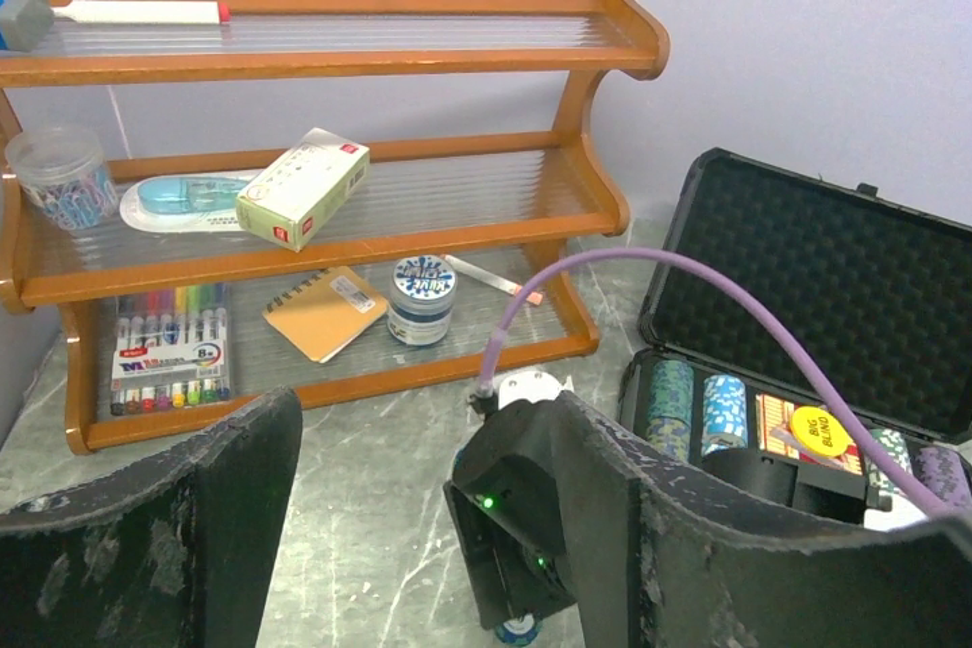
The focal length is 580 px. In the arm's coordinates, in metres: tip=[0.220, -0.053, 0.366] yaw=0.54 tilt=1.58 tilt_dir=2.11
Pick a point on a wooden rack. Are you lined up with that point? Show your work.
Wooden rack: pixel (409, 37)
Spot straight below the gripper: (373, 610)
Error right in the image ≈ -0.014 m (as if seen from straight overhead; perspective puts the point's pixel right of the landing spot)
Error up in the image ≈ 0.351 m
Image right, in the arm's axes = (cos(yaw), sin(yaw)) = (cos(0.54), sin(0.54)) = (0.858, 0.514)
Image up, in the arm's axes = (-sin(yaw), cos(yaw)) = (-0.514, 0.858)
Move = error right * image right + error up * image up = -0.014 * (0.858, 0.514) + 0.351 * (-0.514, 0.858) = (-0.192, 0.294) m
Target = tip + move = (0.220, -0.053) + (-0.192, 0.294) = (0.028, 0.241) m
Distance to move = sqrt((-0.192)^2 + 0.294^2) = 0.351 m
Lined up (within 0.02 m)? 0.351 >= 0.02, so no
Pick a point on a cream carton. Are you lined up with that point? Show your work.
Cream carton: pixel (293, 196)
Spot straight below the gripper: (373, 610)
Error right in the image ≈ -0.087 m
Error up in the image ≈ 0.275 m
Image right, in the arm's axes = (cos(yaw), sin(yaw)) = (cos(0.54), sin(0.54)) = (0.858, 0.514)
Image up, in the arm's axes = (-sin(yaw), cos(yaw)) = (-0.514, 0.858)
Move = error right * image right + error up * image up = -0.087 * (0.858, 0.514) + 0.275 * (-0.514, 0.858) = (-0.216, 0.191) m
Target = tip + move = (0.220, -0.053) + (-0.216, 0.191) = (0.004, 0.138) m
Distance to move = sqrt((-0.216)^2 + 0.191^2) = 0.288 m
Lined up (within 0.02 m)? 0.288 >= 0.02, so no
